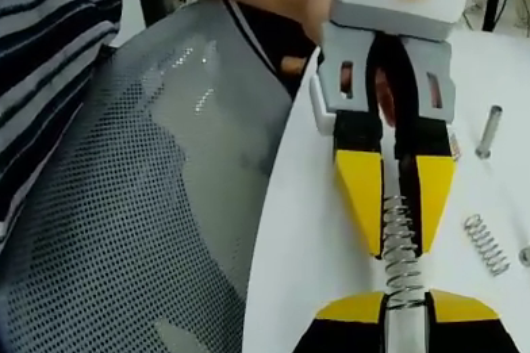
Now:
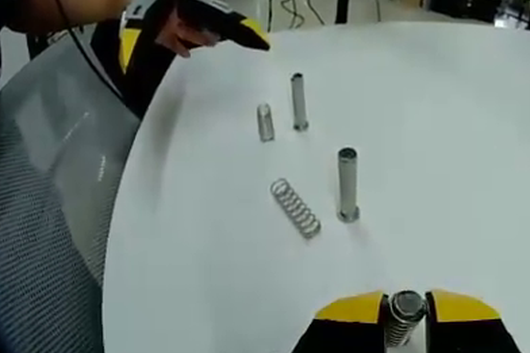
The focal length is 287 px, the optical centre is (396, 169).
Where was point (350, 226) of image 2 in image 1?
[527, 270]
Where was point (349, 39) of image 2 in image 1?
[507, 54]
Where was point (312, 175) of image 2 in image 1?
[496, 211]
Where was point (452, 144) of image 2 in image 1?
out of view
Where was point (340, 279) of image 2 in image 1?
[514, 318]
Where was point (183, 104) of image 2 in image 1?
hidden
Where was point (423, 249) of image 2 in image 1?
out of view
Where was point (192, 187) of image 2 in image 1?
hidden
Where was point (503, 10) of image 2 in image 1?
out of view
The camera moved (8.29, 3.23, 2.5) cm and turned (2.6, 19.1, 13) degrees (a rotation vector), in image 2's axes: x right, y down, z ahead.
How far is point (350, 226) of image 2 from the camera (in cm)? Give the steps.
Same point in image 1: (527, 270)
Lens distortion: too large to triangulate
Estimated depth ≈ 19.9 cm
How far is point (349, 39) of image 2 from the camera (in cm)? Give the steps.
Same point in image 1: (507, 54)
Lens distortion: too large to triangulate
Estimated depth ≈ 52.5 cm
